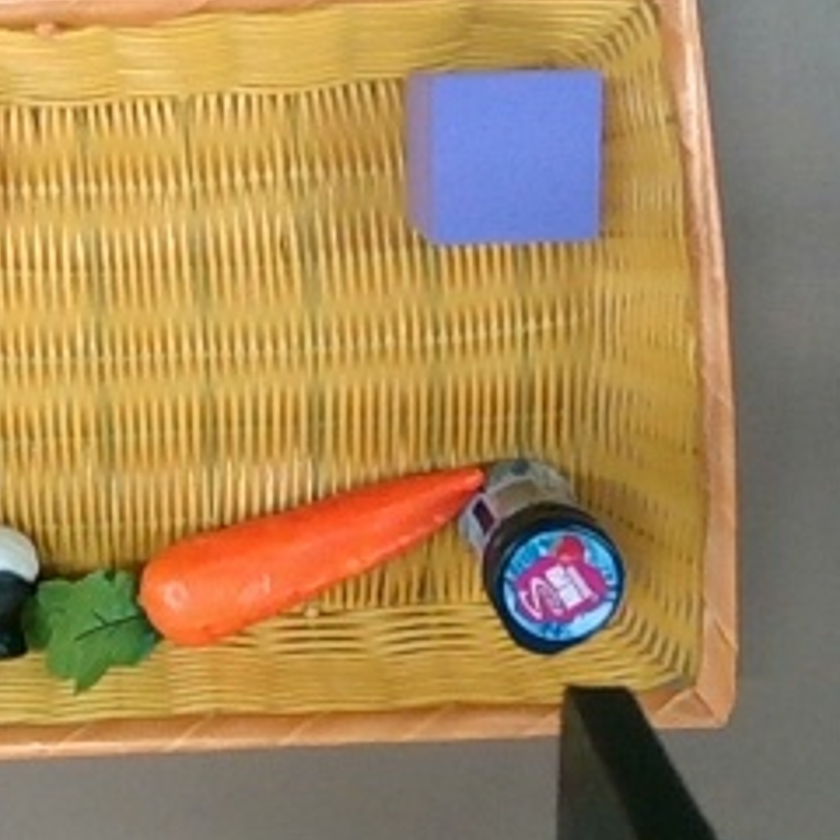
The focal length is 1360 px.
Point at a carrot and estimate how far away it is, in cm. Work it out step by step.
Pixel: (215, 586)
Opposite edges: (148, 611), (486, 476)
Size in the image = √((486 - 148)² + (611 - 476)²) = 364 px
Real size ≈ 14.3 cm
Distance = focal length · real size / size in the image = 1360 · 14.3 / 364 = 53.4 cm
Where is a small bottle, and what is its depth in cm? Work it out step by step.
Pixel: (551, 554)
Opposite edges: (484, 583), (595, 522)
Size in the image = √((595 - 484)² + (583 - 522)²) = 127 px
Real size ≈ 4.4 cm
Distance = focal length · real size / size in the image = 1360 · 4.4 / 127 = 47.1 cm
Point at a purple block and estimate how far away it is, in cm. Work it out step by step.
Pixel: (502, 141)
Opposite edges: (407, 157), (603, 157)
Size in the image = 603 - 407 = 196 px
Real size ≈ 7.0 cm
Distance = focal length · real size / size in the image = 1360 · 7.0 / 196 = 48.6 cm
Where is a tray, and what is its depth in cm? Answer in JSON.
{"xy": [190, 323], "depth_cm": 55.0}
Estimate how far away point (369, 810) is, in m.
0.58
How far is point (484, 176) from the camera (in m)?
0.48
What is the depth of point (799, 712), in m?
0.57
